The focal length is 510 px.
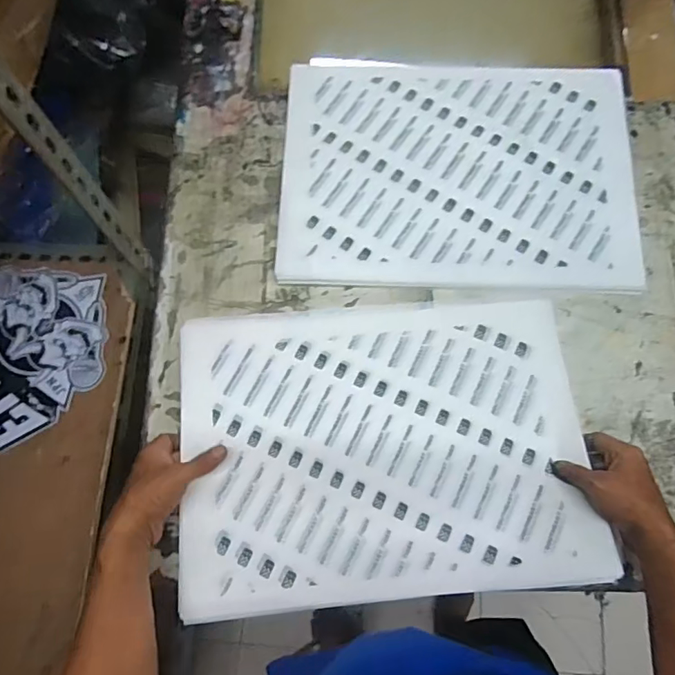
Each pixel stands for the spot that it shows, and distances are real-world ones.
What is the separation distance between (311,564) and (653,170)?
2.133 ft

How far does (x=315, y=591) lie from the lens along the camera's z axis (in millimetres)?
510

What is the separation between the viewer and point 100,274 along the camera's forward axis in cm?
61.5

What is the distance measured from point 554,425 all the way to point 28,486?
0.577 meters

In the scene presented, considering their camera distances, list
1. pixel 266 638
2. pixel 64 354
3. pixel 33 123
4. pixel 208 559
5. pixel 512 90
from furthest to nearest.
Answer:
pixel 266 638 > pixel 512 90 > pixel 64 354 > pixel 208 559 > pixel 33 123

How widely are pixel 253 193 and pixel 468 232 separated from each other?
283mm

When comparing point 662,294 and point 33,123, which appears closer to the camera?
point 33,123

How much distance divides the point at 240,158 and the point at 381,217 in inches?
8.27

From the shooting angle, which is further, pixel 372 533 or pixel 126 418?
pixel 126 418

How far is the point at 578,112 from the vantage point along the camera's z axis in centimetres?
69.7

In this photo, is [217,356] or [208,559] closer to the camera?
[208,559]

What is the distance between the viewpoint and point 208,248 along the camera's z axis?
670 mm

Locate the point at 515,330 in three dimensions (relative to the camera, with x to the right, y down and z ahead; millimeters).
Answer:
(215, -3, 611)

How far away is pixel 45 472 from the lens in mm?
531

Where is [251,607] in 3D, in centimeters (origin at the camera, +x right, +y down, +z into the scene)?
(-9.0, 28.2, 49.6)

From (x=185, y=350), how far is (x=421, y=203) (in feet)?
1.125

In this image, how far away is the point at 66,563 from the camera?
1.665 ft

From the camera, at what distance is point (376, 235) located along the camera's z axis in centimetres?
64.9

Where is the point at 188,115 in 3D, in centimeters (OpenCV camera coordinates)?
(-20.2, -29.6, 73.9)

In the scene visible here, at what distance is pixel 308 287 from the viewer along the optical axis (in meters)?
0.648

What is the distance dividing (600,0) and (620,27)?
60 millimetres

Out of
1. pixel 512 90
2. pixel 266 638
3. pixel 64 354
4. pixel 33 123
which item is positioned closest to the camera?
pixel 33 123

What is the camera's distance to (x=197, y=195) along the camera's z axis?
2.275 ft
